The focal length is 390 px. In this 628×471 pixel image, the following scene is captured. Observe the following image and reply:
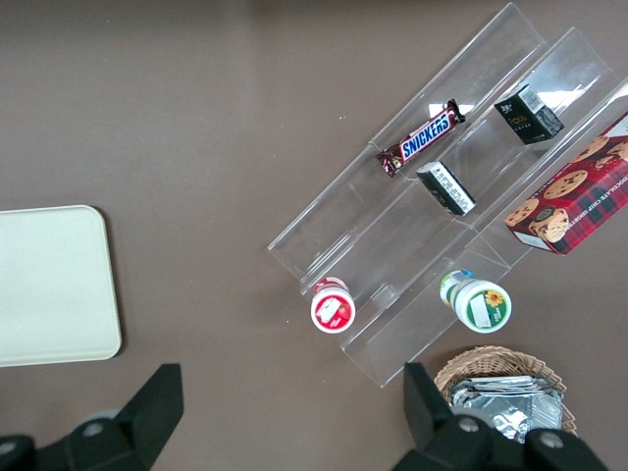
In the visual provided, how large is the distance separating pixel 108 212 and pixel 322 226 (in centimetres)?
34.4

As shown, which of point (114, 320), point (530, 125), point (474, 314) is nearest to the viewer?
point (474, 314)

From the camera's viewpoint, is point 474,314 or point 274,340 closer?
point 474,314

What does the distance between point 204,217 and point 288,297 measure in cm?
18.8

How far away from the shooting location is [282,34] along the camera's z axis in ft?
1.939

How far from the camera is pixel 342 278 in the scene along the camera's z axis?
0.628 meters

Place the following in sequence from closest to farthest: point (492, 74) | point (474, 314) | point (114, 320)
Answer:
point (474, 314) < point (492, 74) < point (114, 320)

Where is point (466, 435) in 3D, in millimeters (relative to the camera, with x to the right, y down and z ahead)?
(36, 49, 95)

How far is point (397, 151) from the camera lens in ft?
1.724

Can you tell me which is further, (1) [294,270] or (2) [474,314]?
(1) [294,270]

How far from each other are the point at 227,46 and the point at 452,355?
0.608 meters

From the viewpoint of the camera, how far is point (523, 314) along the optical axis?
631 millimetres

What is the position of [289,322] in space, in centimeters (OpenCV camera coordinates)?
(-4.9, 14.7, 63.9)

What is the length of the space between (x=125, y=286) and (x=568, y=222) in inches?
24.63

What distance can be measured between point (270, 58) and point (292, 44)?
40mm

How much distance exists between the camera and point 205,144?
61.1 cm

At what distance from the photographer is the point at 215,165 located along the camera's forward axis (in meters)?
0.615

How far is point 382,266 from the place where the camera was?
0.626 metres

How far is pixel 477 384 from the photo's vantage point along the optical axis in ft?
1.944

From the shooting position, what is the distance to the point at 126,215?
24.74 inches

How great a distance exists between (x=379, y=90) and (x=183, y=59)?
0.303m

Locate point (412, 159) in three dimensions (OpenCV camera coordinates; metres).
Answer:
(0.133, -0.105, 0.559)
